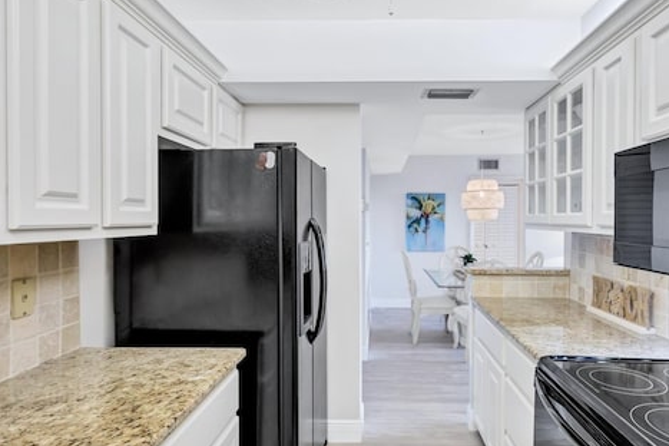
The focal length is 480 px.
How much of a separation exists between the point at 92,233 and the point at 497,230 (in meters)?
6.84

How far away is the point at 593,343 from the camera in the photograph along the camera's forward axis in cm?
187

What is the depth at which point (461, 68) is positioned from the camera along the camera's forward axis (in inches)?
101

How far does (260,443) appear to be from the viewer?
2.08m

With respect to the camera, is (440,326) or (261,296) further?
(440,326)

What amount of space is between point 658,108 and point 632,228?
424 millimetres

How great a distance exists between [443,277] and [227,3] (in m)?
4.33

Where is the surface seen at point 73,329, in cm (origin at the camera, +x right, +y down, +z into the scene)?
(-97, 40, 189)

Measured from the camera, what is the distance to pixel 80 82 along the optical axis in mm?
1459

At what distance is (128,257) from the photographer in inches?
82.5

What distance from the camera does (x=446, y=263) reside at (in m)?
7.05

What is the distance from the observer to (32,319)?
1.69 meters

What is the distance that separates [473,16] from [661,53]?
1236mm

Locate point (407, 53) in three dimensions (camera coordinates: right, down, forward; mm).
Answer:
(413, -942, 2655)

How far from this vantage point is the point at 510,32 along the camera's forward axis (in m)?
2.60

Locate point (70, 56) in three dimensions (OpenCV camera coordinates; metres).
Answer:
(-0.73, -0.46, 1.41)

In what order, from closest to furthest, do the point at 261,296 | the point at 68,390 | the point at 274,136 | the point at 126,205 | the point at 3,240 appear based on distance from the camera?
the point at 3,240 < the point at 68,390 < the point at 126,205 < the point at 261,296 < the point at 274,136

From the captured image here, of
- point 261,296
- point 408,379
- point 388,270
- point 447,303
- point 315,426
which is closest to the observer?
point 261,296

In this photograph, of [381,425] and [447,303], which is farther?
[447,303]

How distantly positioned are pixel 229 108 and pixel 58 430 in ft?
6.96

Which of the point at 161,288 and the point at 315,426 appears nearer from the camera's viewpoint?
the point at 161,288

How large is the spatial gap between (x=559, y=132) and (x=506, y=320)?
1.07 m

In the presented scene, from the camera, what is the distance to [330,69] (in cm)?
268
